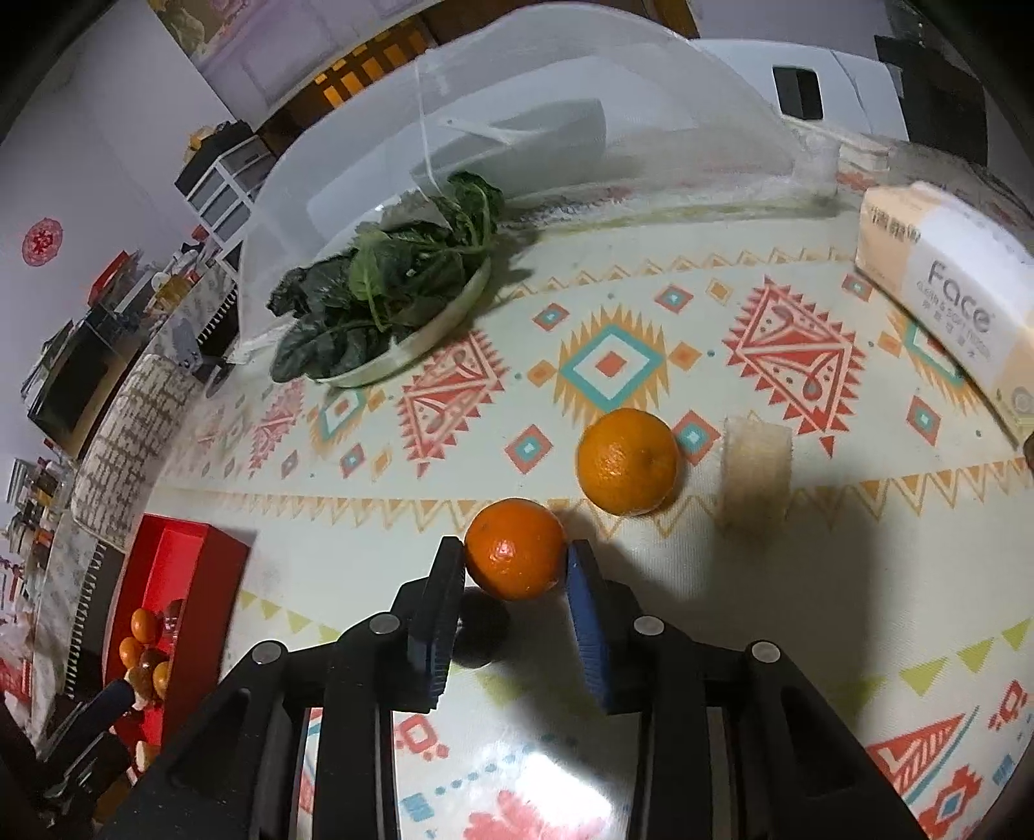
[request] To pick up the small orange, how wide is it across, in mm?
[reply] About 30 mm, judging by the image.
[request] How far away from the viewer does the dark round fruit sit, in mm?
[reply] The dark round fruit sits about 117 mm away.
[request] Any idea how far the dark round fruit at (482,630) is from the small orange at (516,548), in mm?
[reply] 34 mm
